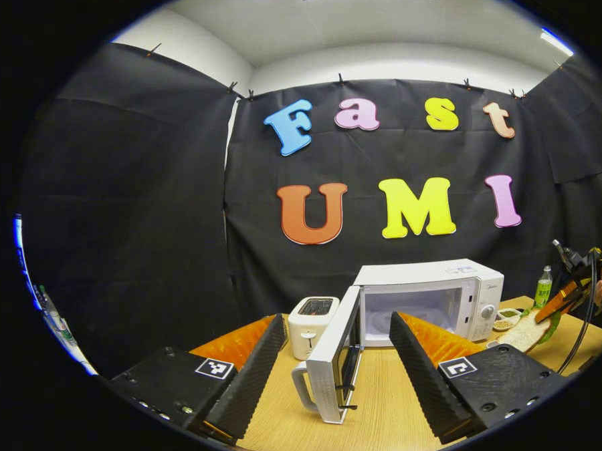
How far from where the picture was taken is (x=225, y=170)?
1.055 metres

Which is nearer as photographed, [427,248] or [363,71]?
[427,248]

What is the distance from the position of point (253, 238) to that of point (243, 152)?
514 mm

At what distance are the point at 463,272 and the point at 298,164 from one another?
2.862 ft

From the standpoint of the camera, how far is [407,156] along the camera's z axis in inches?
35.00

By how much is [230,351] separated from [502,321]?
0.853 metres

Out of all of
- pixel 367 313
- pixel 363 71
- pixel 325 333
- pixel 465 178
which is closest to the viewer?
pixel 325 333

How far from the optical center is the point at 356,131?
3.114ft

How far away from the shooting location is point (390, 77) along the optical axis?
3.057ft

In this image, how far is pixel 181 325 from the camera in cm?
72.4

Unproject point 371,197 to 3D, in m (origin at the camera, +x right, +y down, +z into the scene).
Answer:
(0.316, -0.146, 0.921)

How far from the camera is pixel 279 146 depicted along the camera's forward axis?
40.81 inches

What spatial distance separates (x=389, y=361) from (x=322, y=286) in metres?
0.528

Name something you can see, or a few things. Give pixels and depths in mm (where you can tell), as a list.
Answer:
- white microwave (431, 292)
- green bottle (543, 289)
- sandwich (528, 332)
- white toaster (310, 315): 523 mm

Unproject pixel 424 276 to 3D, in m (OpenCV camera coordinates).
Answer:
(0.332, 0.162, 0.500)

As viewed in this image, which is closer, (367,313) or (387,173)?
(367,313)

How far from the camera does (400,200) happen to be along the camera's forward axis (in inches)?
35.09

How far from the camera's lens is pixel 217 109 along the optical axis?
0.959 meters
